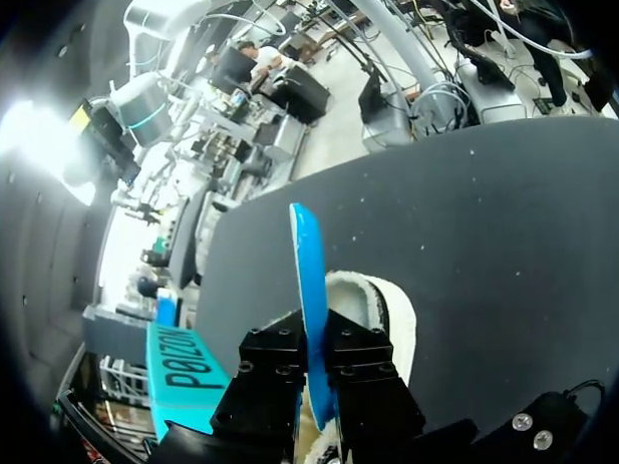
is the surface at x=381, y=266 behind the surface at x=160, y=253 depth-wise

No.

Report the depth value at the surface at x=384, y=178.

Approx. 20.8cm.

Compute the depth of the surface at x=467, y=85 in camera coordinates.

Approx. 55.1cm.

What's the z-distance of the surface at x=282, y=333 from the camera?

Approx. 8.5cm.

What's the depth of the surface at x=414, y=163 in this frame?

Approx. 18.5cm.

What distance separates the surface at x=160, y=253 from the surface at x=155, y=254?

Approx. 14.7cm.

